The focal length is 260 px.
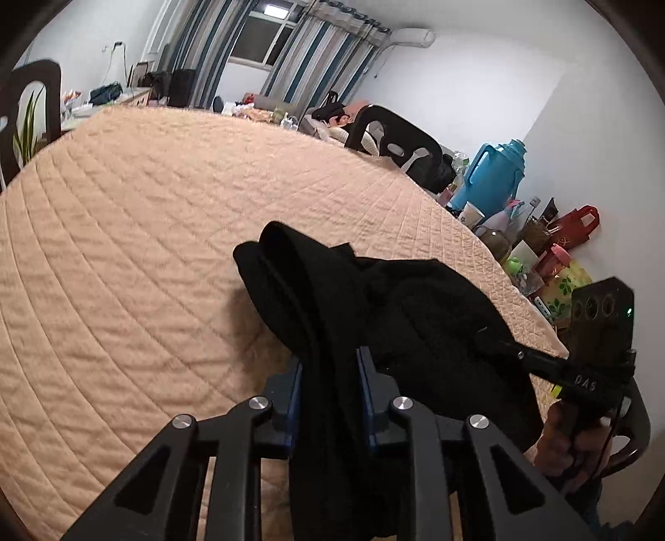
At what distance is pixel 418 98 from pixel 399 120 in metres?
2.76

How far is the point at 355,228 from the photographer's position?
0.33 m

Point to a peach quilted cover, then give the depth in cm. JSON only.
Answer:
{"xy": [145, 232], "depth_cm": 17.1}

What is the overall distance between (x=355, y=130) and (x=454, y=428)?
0.79 m

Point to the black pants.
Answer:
[399, 316]

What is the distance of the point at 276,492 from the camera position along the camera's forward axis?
0.10m

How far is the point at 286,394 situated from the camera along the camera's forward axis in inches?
3.45

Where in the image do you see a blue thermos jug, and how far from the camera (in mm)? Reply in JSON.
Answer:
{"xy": [491, 175], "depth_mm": 643}

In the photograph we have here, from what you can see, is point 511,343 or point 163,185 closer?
point 511,343

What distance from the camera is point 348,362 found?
0.12 meters

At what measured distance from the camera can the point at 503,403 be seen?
142 mm

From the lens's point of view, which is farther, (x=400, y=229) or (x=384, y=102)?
(x=384, y=102)

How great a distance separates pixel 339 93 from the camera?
3.42 meters

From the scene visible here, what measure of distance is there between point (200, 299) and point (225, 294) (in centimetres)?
1.9

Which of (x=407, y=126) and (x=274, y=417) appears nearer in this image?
(x=274, y=417)

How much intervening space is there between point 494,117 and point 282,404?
9.661ft

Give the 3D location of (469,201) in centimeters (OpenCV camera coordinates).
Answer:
(45.9, -27.6, 71.1)

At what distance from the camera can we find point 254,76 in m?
2.85

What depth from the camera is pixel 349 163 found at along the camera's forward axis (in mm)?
561

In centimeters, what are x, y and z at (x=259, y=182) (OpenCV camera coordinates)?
(-9.0, -13.5, 30.5)
